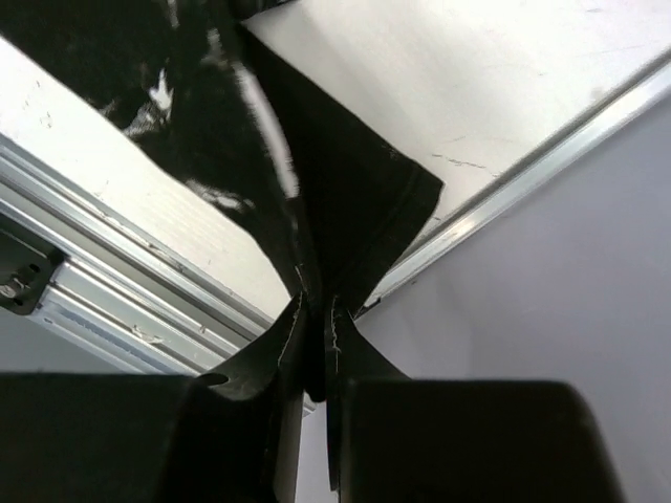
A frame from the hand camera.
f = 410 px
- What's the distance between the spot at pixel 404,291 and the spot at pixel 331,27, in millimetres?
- 157 mm
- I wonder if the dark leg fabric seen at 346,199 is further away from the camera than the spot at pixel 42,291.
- No
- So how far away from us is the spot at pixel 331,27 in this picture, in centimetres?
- 15.4 cm
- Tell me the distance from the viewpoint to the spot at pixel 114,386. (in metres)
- 0.033 m
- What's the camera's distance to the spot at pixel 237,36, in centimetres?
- 15.0 cm
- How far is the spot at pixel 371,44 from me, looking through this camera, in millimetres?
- 157 mm
